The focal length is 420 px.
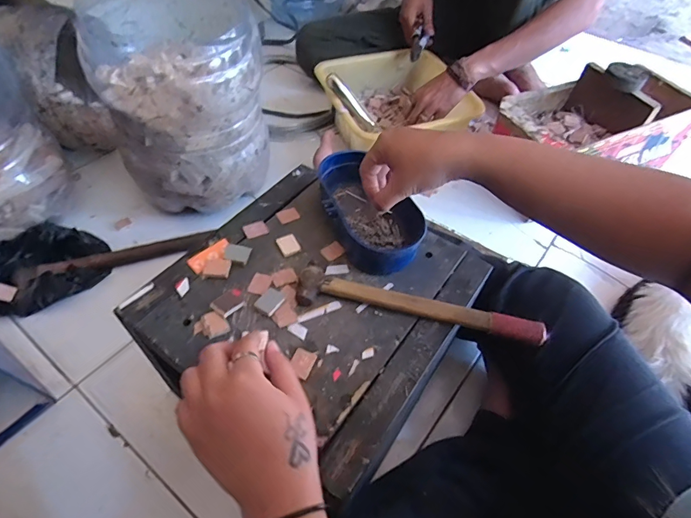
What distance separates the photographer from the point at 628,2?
2.05m

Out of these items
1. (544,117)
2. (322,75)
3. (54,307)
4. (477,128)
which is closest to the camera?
(54,307)

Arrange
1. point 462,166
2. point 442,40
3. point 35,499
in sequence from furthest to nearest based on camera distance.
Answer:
point 442,40
point 35,499
point 462,166

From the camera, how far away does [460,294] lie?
17.05 inches

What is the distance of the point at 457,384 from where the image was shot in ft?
2.05

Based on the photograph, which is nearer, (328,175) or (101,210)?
(328,175)

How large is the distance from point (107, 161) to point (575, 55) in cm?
128.8

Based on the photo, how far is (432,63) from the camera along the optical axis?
915mm

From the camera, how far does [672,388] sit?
532 millimetres

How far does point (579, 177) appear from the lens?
328mm

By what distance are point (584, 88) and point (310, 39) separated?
1.961 feet

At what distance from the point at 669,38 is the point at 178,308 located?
83.64 inches

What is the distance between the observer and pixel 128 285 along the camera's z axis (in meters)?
0.66

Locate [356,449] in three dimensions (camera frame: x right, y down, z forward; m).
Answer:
(0.009, 0.152, 0.336)

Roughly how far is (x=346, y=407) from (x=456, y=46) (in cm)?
111.7

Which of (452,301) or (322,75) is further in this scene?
(322,75)

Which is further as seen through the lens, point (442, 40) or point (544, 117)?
point (442, 40)

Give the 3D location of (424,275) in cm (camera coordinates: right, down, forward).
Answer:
(8.6, 1.7, 45.0)

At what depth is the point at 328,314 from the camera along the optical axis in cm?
41.3

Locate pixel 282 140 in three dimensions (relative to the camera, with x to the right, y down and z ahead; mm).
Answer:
(-137, -263, 942)

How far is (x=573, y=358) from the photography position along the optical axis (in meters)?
0.47

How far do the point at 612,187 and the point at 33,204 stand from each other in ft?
2.52

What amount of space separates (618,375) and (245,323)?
398mm
